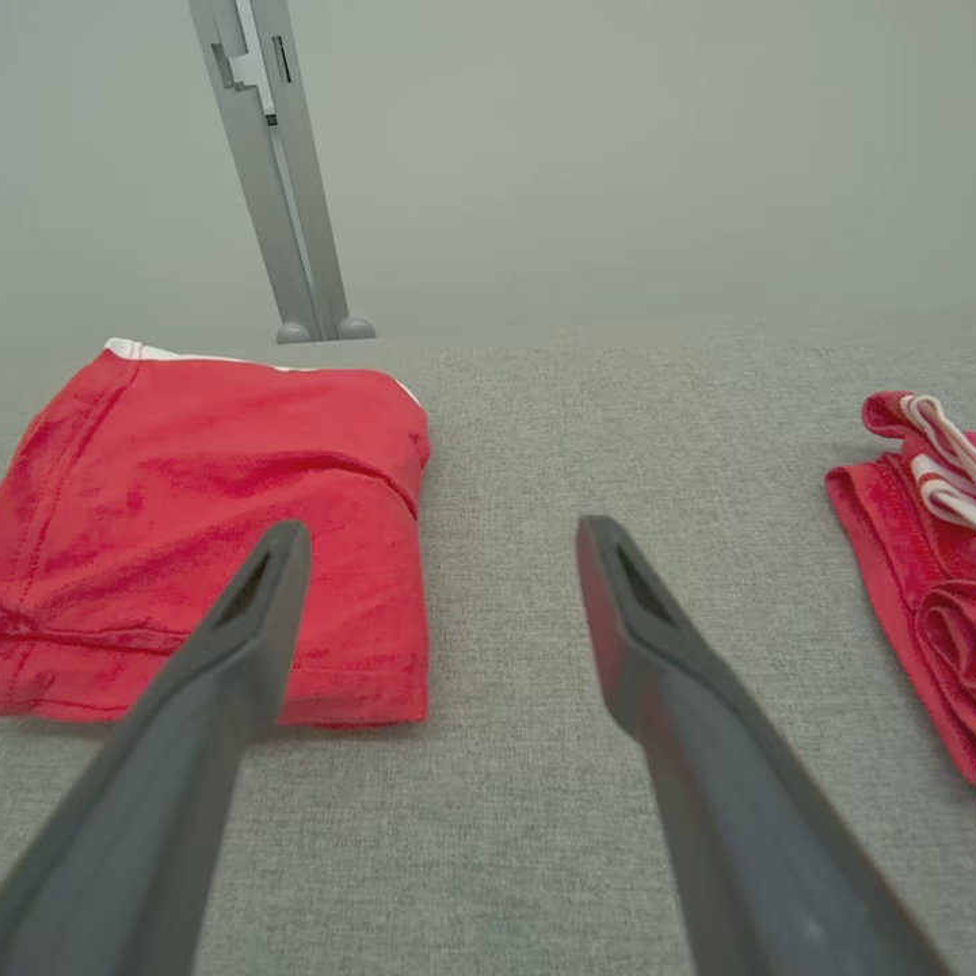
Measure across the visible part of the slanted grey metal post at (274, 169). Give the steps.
True size ≈ 7.8 cm
Edges: (240, 179), (318, 158)
Size in pixels = √((318 - 240)² + (179 - 158)²) = 81 px
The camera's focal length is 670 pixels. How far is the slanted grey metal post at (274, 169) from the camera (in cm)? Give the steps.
Distance = focal length × true size / size in pixels = 670 × 7.8 / 81 = 64.5 cm
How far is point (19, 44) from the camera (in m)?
0.583
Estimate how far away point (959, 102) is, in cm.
54.1
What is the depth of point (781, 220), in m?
0.619
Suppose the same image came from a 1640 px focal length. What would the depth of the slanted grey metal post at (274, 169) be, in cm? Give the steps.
Distance = focal length × true size / size in pixels = 1640 × 7.8 / 81 = 157.9 cm
